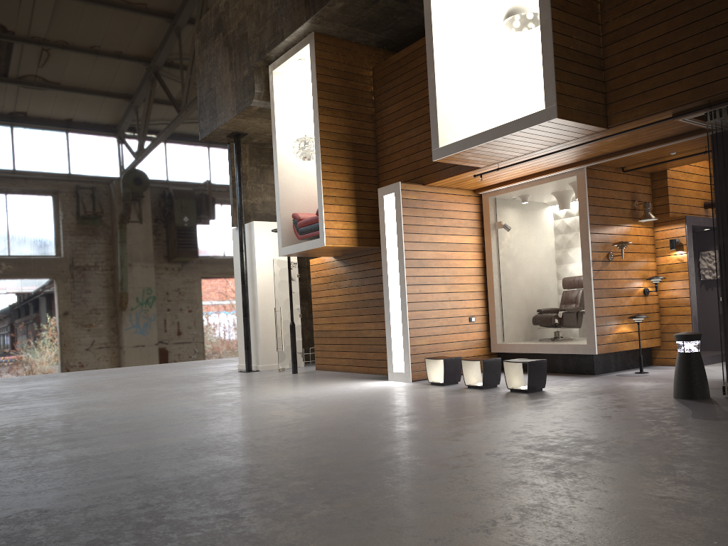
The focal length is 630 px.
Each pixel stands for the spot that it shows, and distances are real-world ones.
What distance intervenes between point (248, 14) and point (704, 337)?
391 inches

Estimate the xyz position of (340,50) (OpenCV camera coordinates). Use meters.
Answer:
(-0.39, -4.27, 10.60)

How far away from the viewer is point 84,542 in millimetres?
3145

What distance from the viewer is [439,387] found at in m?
8.82

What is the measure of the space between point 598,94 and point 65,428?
23.2ft

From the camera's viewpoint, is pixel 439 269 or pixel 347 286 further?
pixel 347 286

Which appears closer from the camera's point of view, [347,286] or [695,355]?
[695,355]

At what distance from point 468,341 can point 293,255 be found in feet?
11.6

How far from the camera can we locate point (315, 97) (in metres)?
10.3

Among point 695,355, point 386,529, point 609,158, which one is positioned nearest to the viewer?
point 386,529

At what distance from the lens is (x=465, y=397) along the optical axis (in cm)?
767

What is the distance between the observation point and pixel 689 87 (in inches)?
257

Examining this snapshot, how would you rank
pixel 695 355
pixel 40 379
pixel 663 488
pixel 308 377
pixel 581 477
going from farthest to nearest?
pixel 40 379
pixel 308 377
pixel 695 355
pixel 581 477
pixel 663 488

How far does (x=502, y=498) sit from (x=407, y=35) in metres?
9.12

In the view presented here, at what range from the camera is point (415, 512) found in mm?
3339

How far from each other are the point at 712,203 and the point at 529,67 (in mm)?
3726

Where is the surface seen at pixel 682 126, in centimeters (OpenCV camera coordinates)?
(373, -208, 738)

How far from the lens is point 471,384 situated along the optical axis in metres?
8.57

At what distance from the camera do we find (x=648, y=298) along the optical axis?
981cm

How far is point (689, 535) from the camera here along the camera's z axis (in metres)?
2.80

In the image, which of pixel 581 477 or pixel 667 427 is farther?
pixel 667 427

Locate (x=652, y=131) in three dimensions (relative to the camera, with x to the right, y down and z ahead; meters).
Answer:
(3.46, -2.07, 7.54)

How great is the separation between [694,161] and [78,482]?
909cm
